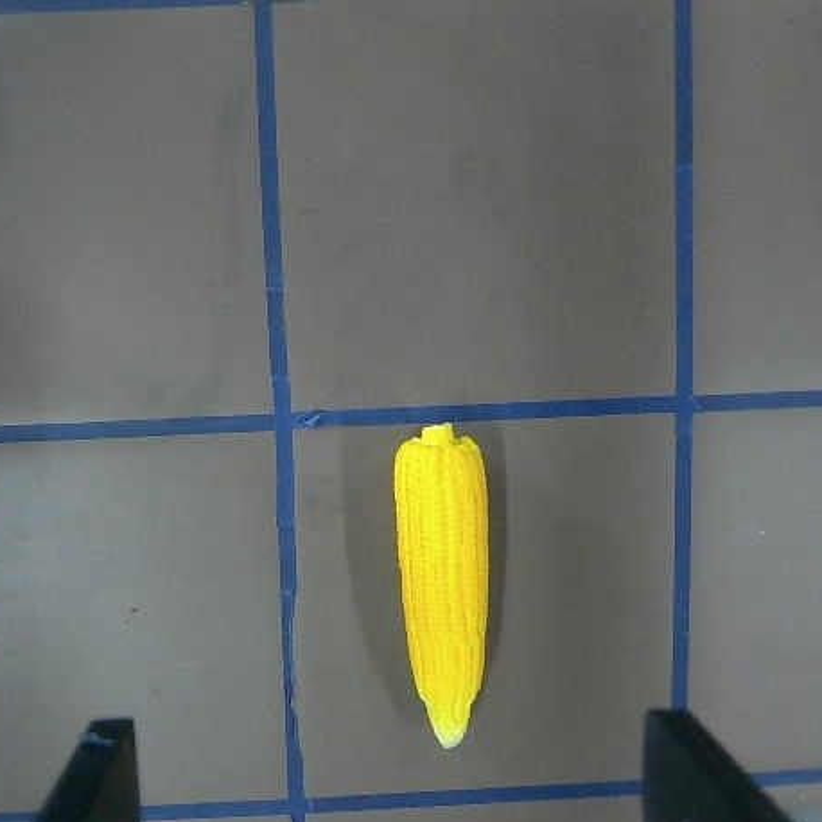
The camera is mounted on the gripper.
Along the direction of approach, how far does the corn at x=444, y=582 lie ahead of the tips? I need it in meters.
0.290

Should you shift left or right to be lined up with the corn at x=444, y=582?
right

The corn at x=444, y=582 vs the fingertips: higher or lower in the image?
higher

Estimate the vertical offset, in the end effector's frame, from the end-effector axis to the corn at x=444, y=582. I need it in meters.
0.054 down

